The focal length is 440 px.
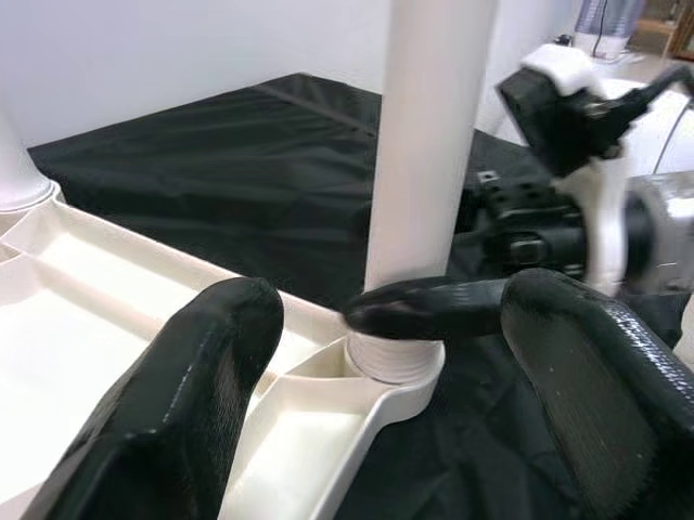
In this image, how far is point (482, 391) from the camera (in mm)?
254

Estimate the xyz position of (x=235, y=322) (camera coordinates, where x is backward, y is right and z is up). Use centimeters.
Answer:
(-7.9, -2.0, -1.2)

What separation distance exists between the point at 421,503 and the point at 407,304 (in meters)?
0.10

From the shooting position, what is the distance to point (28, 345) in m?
0.27

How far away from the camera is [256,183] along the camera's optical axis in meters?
0.44

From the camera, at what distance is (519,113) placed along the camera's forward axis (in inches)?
7.75

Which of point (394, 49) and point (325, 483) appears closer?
point (394, 49)

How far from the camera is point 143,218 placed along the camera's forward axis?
1.244 ft

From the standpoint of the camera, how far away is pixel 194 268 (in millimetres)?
284

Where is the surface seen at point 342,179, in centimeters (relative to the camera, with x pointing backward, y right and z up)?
(-44.8, -0.8, 7.7)

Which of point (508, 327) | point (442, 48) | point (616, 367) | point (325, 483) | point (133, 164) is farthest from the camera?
point (133, 164)

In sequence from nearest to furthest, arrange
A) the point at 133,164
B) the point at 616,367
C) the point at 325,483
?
the point at 616,367
the point at 325,483
the point at 133,164

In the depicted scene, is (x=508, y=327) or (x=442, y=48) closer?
(x=508, y=327)

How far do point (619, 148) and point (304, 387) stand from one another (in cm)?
18.5

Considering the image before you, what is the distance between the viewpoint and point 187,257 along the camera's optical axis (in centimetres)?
28.5

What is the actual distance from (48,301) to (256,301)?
27.1cm

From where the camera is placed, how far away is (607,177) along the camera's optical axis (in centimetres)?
19.7

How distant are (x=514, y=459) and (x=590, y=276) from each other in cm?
10.1

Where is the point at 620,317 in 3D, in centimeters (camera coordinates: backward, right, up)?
(-6.9, 4.2, -1.0)

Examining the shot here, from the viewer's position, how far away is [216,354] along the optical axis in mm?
67

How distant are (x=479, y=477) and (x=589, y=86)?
188 millimetres

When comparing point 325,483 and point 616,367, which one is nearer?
point 616,367

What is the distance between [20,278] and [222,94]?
0.46 metres
